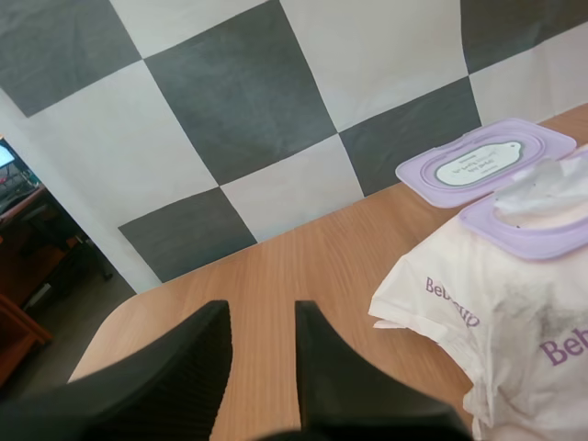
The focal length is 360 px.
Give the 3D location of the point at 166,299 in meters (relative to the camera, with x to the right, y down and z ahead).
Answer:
(-0.172, 0.102, 0.458)

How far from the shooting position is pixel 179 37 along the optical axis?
0.352 meters

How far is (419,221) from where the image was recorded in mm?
361

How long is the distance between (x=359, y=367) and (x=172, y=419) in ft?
0.131

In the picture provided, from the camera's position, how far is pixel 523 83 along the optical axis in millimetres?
387

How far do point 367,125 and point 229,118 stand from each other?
155 mm

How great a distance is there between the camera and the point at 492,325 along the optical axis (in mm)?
182

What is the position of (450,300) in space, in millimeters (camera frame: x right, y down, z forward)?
(86, 46, 204)

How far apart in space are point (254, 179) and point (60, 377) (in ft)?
6.841

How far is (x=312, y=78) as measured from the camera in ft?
1.242

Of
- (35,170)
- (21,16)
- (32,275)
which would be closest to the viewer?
(21,16)

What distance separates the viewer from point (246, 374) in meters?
0.298

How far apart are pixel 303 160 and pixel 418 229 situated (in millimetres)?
154

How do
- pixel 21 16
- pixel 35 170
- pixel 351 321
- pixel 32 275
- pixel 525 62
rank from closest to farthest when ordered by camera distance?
pixel 351 321 → pixel 21 16 → pixel 525 62 → pixel 35 170 → pixel 32 275

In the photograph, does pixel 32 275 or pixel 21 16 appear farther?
pixel 32 275

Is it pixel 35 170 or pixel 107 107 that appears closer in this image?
pixel 107 107

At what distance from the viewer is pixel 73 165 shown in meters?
0.419

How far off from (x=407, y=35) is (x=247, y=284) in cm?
31.1

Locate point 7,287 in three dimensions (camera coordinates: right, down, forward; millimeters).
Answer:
(-2086, 480, 2522)

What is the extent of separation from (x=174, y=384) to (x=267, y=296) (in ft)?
0.991

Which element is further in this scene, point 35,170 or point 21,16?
point 35,170

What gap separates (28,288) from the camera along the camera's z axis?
2655mm

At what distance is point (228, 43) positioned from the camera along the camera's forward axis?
0.358 m
